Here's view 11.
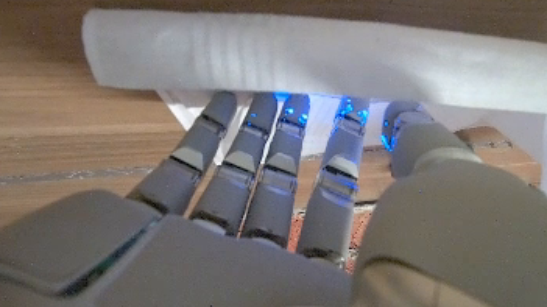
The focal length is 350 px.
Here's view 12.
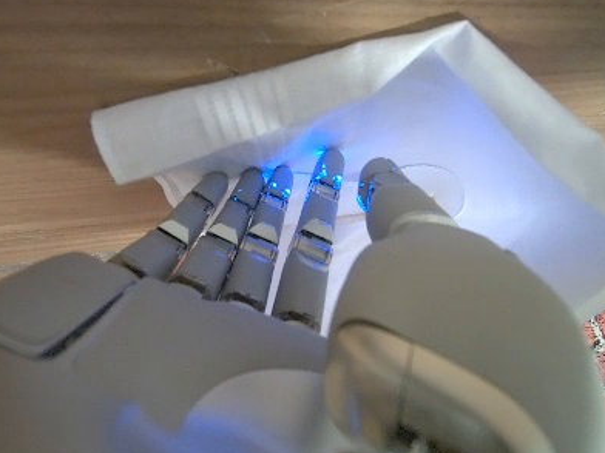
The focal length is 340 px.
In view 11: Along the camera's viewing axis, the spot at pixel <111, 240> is 6.8 cm out.
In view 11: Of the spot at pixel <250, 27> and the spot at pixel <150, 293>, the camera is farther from the spot at pixel <250, 27>.
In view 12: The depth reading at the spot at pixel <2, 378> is 4.8 cm.
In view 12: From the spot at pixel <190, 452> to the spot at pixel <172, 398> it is 0.8 cm.
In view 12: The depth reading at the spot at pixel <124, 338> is 5.9 cm.
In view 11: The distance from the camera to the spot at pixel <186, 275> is 6.5 cm.
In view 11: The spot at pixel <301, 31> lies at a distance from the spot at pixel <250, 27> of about 1.7 cm.
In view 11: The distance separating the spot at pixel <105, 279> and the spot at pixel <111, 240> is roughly 0.8 cm.
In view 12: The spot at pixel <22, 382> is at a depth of 4.9 cm.
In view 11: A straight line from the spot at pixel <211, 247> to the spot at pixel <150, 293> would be 1.3 cm long.
